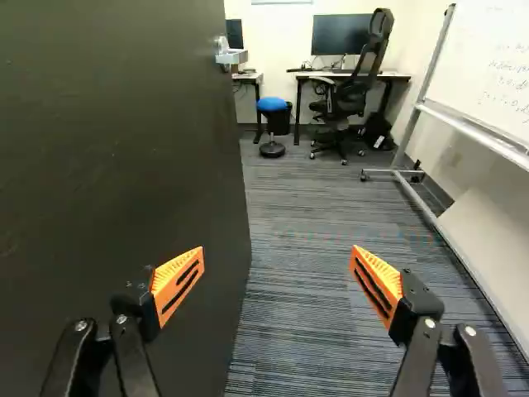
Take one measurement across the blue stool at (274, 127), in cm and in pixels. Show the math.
Real span ≈ 61.3 cm
Opposite edges: (274, 97), (274, 157)
Apparent span = 157 − 97 = 60 px
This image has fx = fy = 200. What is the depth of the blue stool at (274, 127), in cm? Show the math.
Distance = focal length × real span ÷ apparent span = 200 × 61.3 ÷ 60 = 204.3 cm
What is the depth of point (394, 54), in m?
2.359
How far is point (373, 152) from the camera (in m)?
2.387
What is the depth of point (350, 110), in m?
1.944
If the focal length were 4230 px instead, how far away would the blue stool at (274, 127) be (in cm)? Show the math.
Distance = focal length × real span ÷ apparent span = 4230 × 61.3 ÷ 60 = 4321.6 cm
